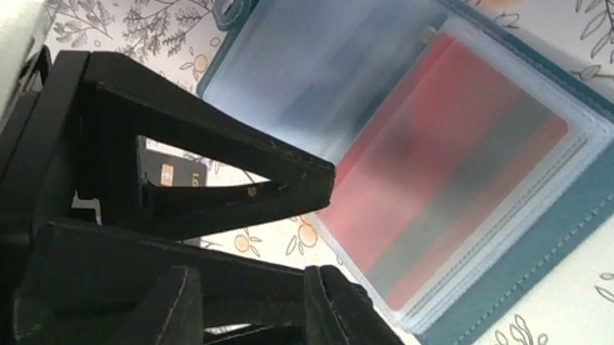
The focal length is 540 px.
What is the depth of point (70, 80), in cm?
14.4
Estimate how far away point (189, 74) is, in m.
0.274
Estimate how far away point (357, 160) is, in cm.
20.4
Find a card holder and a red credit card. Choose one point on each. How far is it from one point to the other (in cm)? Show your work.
Card holder: pixel (490, 158), depth ~ 17.2 cm
Red credit card: pixel (458, 136), depth ~ 17.9 cm
Difference in the image plane ~ 1.0 cm
Depth difference = 17.9 - 17.2 = 0.7 cm
Distance = sqrt(difference in the image plane**2 + depth difference**2) = sqrt(1.0**2 + 0.7**2) = 1.2 cm
